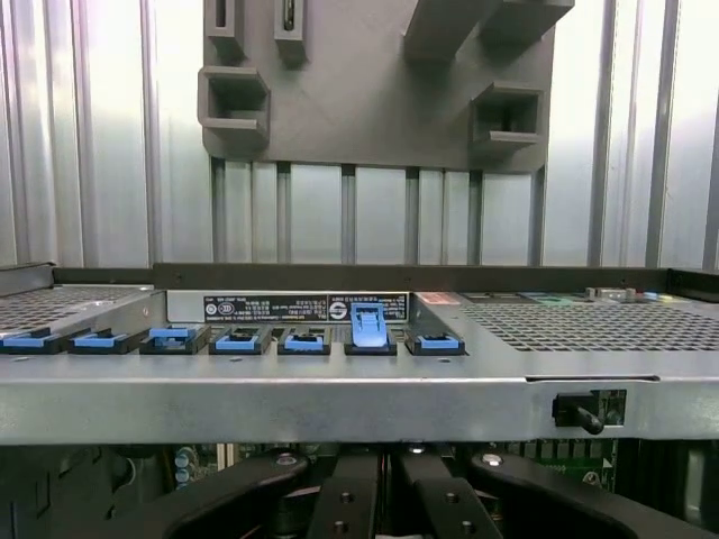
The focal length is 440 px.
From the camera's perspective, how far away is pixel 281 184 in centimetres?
27.2

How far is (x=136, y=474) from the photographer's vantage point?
0.752ft

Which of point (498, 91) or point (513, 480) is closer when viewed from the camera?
point (513, 480)

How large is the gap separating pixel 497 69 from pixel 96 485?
0.307 metres

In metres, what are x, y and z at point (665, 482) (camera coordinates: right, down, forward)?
(0.197, 0.133, 0.280)

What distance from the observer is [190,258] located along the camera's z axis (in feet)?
0.897

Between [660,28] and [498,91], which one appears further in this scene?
[660,28]

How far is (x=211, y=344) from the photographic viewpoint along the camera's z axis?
132 millimetres

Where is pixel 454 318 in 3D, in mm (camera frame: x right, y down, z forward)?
(41, 19, 191)

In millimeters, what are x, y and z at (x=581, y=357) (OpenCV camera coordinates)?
(67, 25, 133)

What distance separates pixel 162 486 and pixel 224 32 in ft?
0.855

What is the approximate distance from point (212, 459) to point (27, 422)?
0.571ft

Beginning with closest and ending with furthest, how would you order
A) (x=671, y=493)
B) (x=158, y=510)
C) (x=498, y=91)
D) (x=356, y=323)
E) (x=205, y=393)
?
(x=158, y=510)
(x=205, y=393)
(x=356, y=323)
(x=498, y=91)
(x=671, y=493)

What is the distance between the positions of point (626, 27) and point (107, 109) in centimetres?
32.4

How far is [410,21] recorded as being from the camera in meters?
0.236

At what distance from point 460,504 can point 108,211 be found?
0.268 metres

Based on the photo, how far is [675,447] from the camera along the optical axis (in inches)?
10.88

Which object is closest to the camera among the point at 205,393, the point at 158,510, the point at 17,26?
the point at 158,510

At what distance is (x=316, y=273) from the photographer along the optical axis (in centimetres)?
26.2

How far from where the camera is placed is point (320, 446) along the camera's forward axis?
11.3 centimetres

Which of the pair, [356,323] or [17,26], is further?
[17,26]

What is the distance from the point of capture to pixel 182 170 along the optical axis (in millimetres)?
269

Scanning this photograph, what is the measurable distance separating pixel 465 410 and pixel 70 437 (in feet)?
0.326
